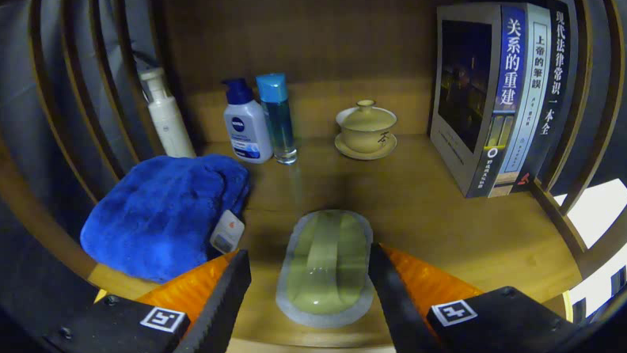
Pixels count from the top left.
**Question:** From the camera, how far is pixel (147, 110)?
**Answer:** 12.7 in

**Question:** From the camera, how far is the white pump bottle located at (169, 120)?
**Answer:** 13.2 in

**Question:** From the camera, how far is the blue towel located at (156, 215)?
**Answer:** 8.6 in

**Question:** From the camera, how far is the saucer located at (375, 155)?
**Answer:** 13.9 in

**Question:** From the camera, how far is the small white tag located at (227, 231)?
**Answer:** 9.9 in

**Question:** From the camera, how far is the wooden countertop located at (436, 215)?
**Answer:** 10.5 in

